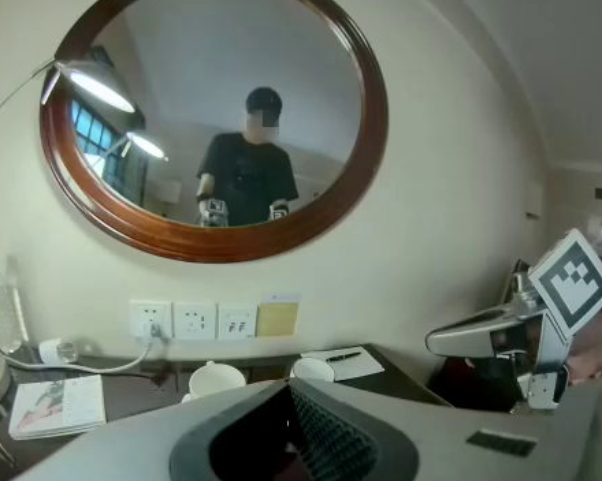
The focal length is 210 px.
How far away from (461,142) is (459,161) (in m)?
0.09

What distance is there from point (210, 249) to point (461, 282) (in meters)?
1.08

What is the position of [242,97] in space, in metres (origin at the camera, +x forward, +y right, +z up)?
(0.377, -0.112, 0.294)

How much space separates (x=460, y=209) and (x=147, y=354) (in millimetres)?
1129

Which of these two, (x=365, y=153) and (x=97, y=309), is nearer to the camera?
(x=97, y=309)

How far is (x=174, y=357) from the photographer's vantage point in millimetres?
378

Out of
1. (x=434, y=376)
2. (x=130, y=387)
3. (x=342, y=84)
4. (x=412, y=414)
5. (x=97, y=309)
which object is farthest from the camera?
(x=434, y=376)

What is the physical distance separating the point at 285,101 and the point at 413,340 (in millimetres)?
936

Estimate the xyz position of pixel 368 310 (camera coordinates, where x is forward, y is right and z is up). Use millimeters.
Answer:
(600, 213, -214)

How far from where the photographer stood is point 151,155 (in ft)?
1.06

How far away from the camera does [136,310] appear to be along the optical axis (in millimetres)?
336

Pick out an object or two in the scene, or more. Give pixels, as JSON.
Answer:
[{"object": "round mirror", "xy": [216, 112]}]

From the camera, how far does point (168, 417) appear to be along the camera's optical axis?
5.2 centimetres

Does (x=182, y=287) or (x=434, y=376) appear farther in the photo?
(x=434, y=376)

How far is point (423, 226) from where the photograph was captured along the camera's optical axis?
656 millimetres

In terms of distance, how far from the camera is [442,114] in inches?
25.18

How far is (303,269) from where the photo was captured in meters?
0.49

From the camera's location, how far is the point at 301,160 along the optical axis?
44.7 centimetres
